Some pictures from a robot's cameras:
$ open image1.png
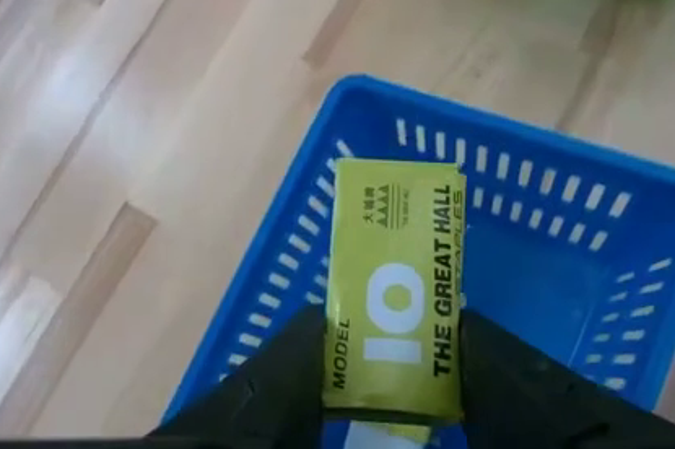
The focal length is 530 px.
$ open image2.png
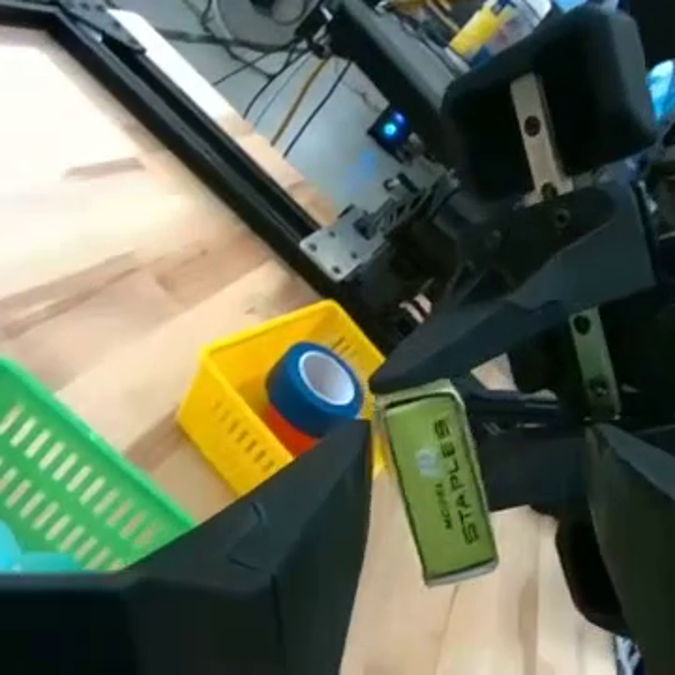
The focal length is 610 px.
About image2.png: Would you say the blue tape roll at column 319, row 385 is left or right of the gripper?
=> left
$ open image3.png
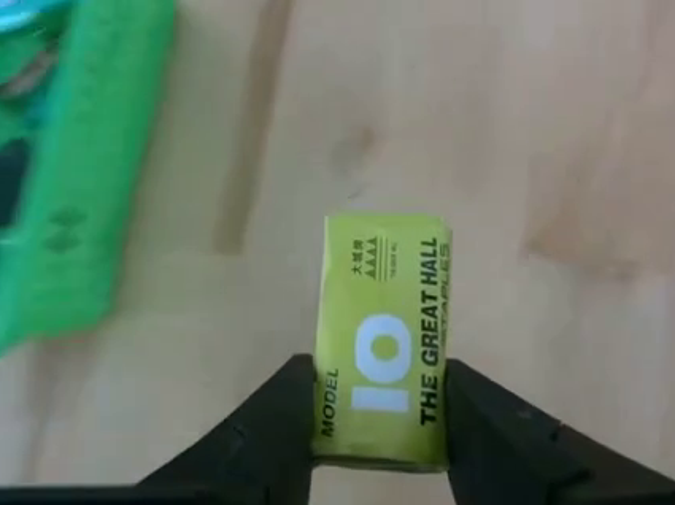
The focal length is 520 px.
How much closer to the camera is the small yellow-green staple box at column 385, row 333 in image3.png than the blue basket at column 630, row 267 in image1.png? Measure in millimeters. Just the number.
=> 94
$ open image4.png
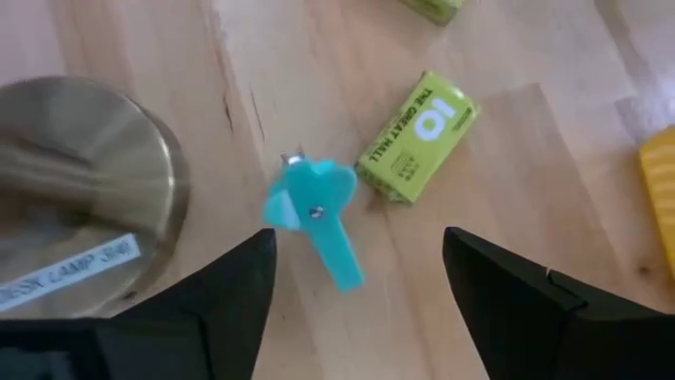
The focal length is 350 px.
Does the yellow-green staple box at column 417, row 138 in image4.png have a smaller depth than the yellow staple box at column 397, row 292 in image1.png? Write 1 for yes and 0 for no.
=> 0
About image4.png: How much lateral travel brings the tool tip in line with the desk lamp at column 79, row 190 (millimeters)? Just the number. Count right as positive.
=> -103
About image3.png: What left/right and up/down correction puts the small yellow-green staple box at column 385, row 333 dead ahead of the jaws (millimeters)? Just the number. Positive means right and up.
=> [1, 13]
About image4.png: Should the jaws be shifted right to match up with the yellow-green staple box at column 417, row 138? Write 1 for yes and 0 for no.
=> 1
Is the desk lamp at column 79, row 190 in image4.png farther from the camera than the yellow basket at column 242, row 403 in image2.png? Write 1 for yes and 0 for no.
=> 0
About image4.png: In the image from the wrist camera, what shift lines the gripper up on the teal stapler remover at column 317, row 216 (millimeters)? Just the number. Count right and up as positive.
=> [-16, 7]
